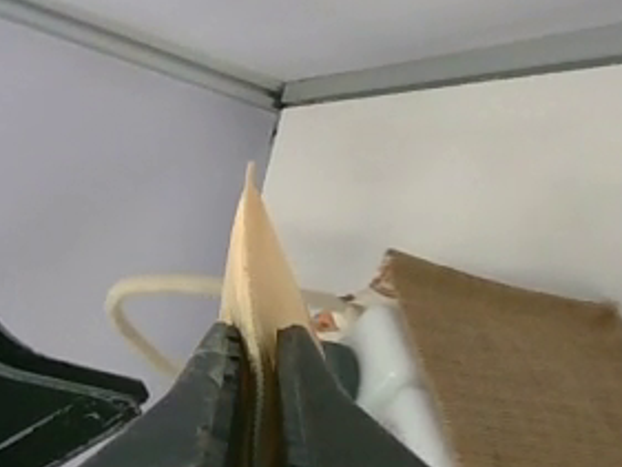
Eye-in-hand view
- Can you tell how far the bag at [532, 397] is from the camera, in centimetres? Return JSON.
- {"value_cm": 38.0}
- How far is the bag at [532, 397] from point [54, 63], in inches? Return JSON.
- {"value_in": 25.0}
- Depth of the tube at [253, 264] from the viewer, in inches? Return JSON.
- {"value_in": 4.9}
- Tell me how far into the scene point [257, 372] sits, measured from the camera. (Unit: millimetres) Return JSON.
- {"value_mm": 125}
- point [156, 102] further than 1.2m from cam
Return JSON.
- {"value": false}
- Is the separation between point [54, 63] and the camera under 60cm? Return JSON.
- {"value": false}
